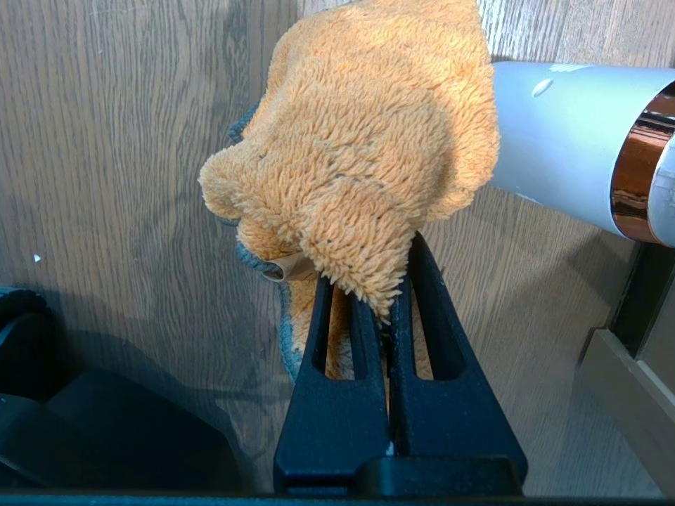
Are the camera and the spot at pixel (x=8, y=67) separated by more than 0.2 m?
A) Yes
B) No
A
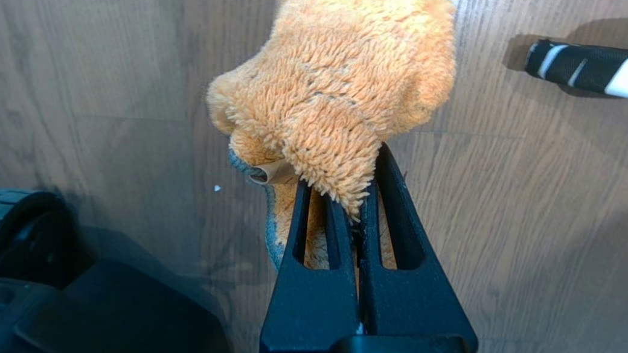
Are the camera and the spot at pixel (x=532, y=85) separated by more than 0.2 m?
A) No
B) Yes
B
